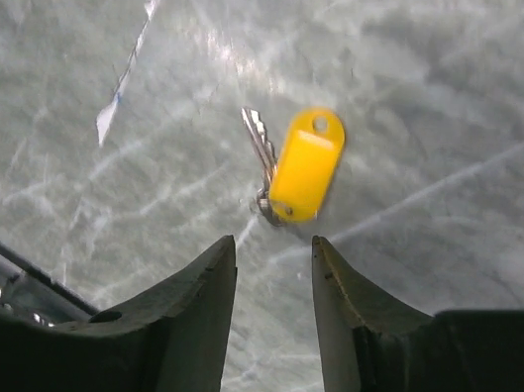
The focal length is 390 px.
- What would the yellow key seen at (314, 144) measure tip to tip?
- 0.05 m
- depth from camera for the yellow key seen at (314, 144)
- 0.15 m
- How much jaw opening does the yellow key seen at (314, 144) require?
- 0.02 m
